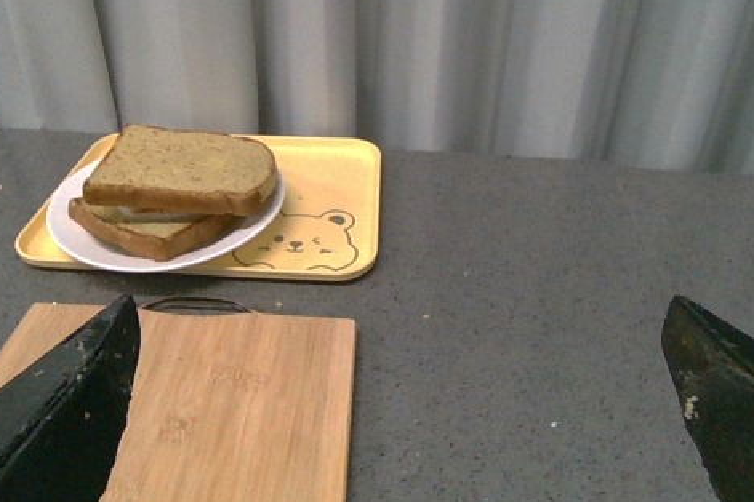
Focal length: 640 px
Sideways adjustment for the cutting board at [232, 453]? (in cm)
6.6 left

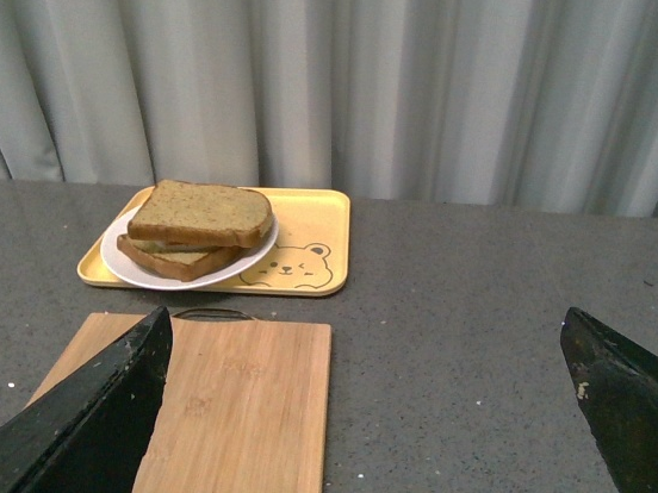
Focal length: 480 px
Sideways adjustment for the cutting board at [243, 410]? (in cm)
6.6 left

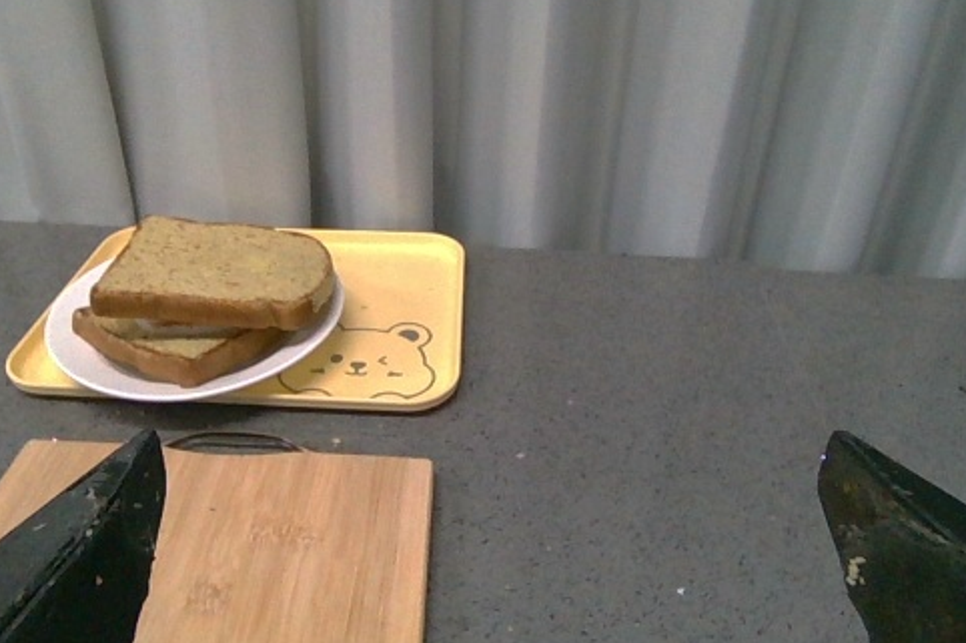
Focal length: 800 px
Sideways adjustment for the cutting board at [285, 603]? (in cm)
6.6 left

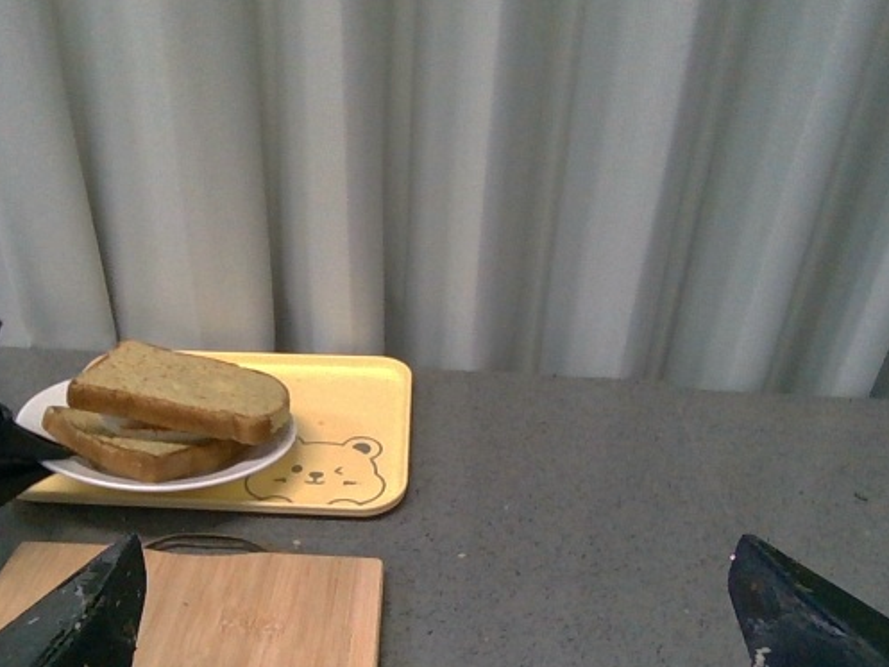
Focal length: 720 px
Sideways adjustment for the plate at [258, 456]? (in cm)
8.7 left

